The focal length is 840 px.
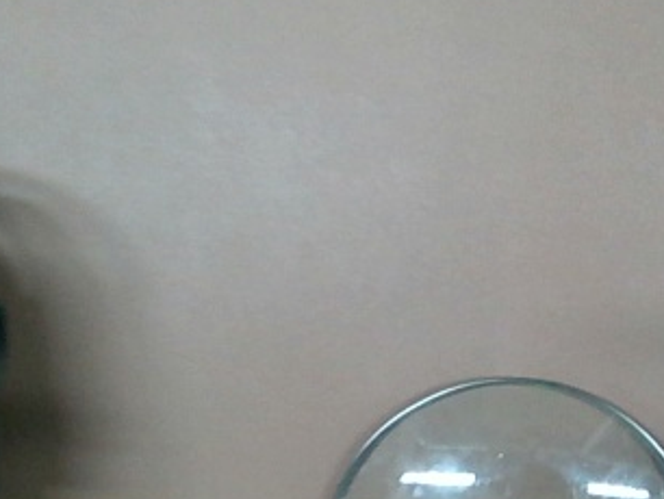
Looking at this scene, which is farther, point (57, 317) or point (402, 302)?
point (57, 317)

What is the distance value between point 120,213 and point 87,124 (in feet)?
0.19

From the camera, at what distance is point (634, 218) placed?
0.50 metres

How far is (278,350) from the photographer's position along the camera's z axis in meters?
0.54

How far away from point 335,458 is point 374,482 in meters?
0.03

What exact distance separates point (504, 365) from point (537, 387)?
0.081 feet

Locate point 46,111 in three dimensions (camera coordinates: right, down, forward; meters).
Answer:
(-0.176, -0.084, 0.570)

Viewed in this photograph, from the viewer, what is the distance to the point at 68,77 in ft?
1.86

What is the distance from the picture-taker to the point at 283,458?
542 millimetres

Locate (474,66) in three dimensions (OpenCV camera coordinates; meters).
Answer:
(0.087, -0.110, 0.522)

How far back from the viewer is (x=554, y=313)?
51.1 centimetres

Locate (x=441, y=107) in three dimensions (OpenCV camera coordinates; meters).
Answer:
(0.068, -0.086, 0.525)

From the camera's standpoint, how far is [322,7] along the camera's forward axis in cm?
53.9

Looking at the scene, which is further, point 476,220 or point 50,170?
point 50,170

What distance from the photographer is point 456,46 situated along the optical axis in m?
0.52

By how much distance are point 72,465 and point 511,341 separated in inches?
11.77

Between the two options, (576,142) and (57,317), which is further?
(57,317)

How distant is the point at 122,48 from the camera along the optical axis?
1.841ft

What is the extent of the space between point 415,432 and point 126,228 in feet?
0.73

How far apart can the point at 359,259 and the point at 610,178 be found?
0.534ft

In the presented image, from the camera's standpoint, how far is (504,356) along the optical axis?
51.7 centimetres
